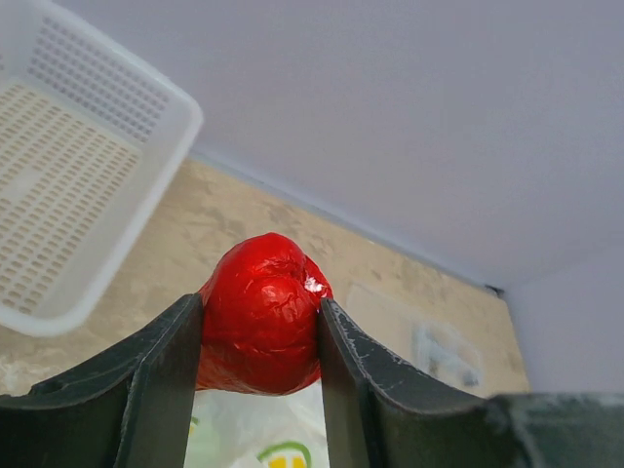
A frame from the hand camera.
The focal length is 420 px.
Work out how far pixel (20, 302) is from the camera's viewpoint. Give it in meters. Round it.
0.38 meters
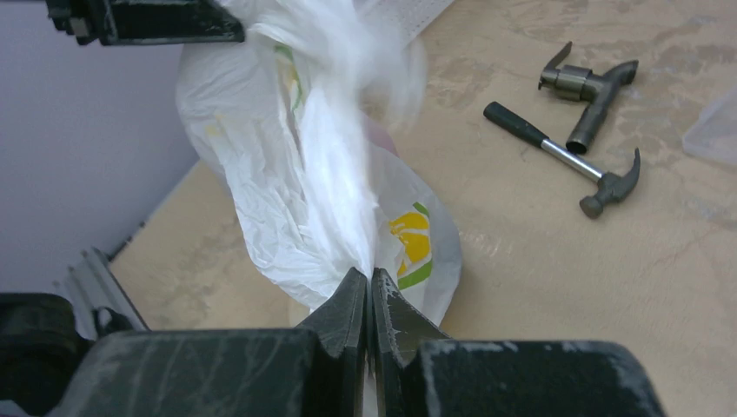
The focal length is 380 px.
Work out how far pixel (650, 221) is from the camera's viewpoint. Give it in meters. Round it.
0.28 meters
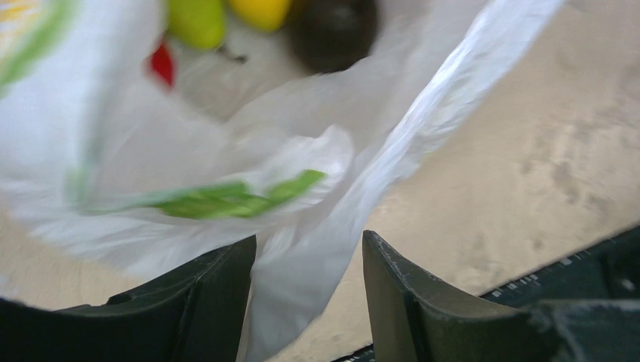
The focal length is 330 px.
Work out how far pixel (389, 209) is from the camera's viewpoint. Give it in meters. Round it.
0.28 meters
